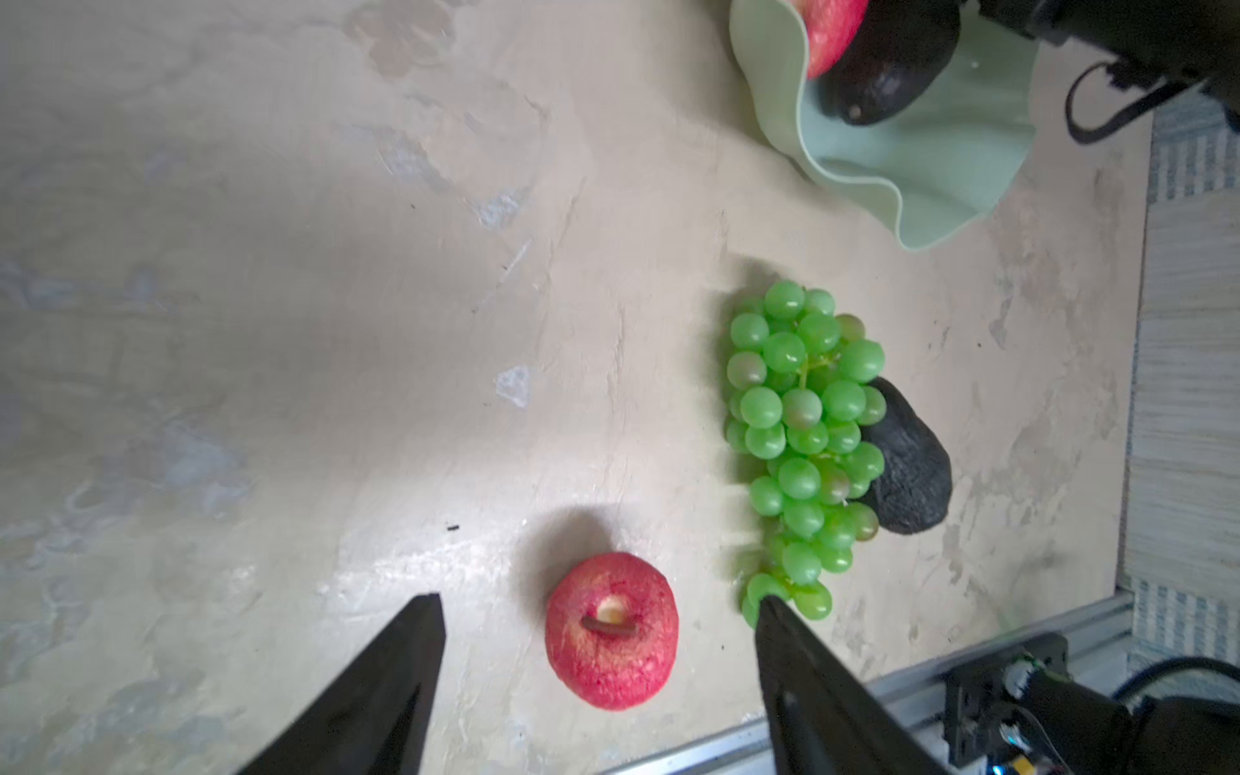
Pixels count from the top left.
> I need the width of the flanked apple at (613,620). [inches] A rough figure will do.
It measures about 2 inches.
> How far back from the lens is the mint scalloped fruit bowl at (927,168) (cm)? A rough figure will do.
Around 27 centimeters.
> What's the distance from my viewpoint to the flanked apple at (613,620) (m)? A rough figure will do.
Roughly 0.18 meters from the viewpoint.
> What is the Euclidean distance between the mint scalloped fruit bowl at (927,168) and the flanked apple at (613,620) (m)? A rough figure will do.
Estimated: 0.30 meters.
